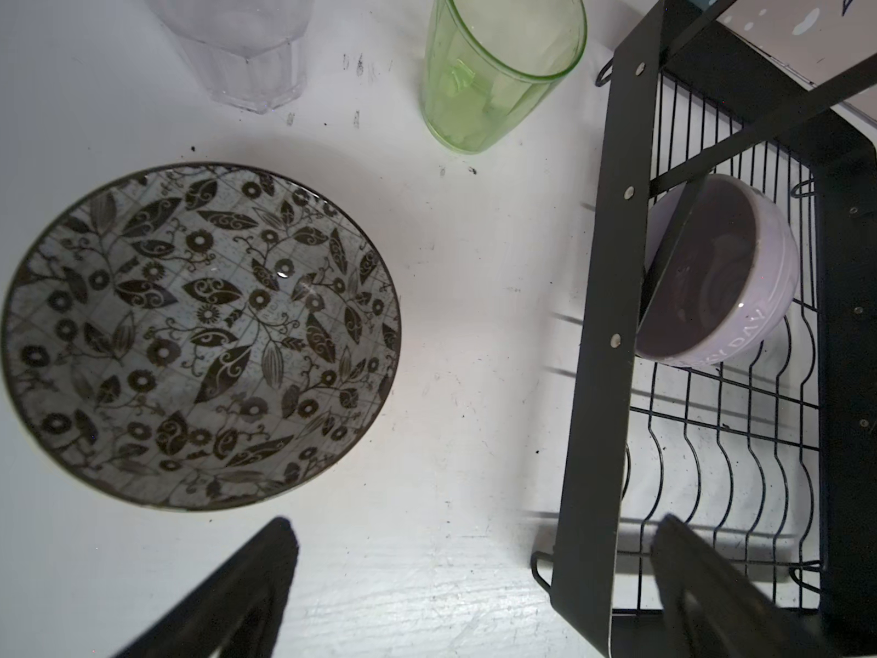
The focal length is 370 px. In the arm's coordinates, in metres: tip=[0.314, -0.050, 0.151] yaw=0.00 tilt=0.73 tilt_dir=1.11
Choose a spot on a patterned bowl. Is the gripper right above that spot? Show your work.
Patterned bowl: at (201, 330)
Where the gripper would land: (380, 453)
Offset right in the picture: about -0.087 m
Offset up in the picture: about 0.060 m
Picture right, in the arm's axes = (cos(yaw), sin(yaw)) = (cos(0.00), sin(0.00)) = (1.000, 0.000)
Picture up, in the arm's axes = (-sin(yaw), cos(yaw)) = (0.000, 1.000)
Move = offset right * picture right + offset up * picture up = -0.087 * (1.000, 0.000) + 0.060 * (0.000, 1.000) = (-0.087, 0.060) m
Target = tip + move = (0.314, -0.050) + (-0.087, 0.060) = (0.227, 0.010) m
Length of the move = sqrt((-0.087)^2 + 0.060^2) = 0.106 m
Lined up (within 0.02 m)? 0.106 >= 0.02, so no
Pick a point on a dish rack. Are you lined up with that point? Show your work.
Dish rack: at (761, 440)
Where the gripper would land: (380, 453)
Offset right in the picture: about 0.344 m
Offset up in the picture: about -0.010 m, ignoring height (the point only appears above the landing spot because of the viewpoint)
Picture right, in the arm's axes = (cos(yaw), sin(yaw)) = (cos(0.00), sin(0.00)) = (1.000, 0.000)
Picture up, in the arm's axes = (-sin(yaw), cos(yaw)) = (0.000, 1.000)
Move = offset right * picture right + offset up * picture up = 0.344 * (1.000, 0.000) + (-0.010) * (0.000, 1.000) = (0.344, -0.010) m
Target = tip + move = (0.314, -0.050) + (0.344, -0.010) = (0.658, -0.060) m
Length of the move = sqrt(0.344^2 + (-0.010)^2) = 0.344 m
Lined up (within 0.02 m)? 0.344 >= 0.02, so no
